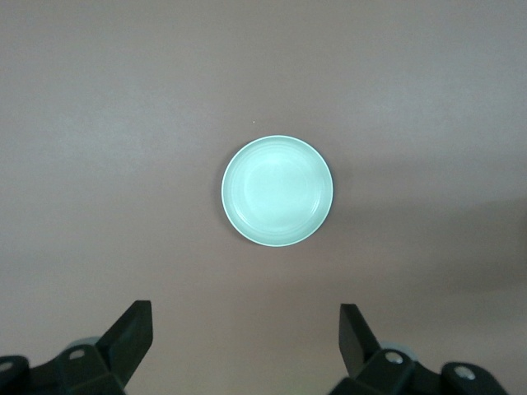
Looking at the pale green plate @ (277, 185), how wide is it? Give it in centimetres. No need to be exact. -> Approximately 18 centimeters.
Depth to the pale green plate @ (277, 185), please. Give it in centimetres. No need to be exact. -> Roughly 53 centimeters from the viewpoint.
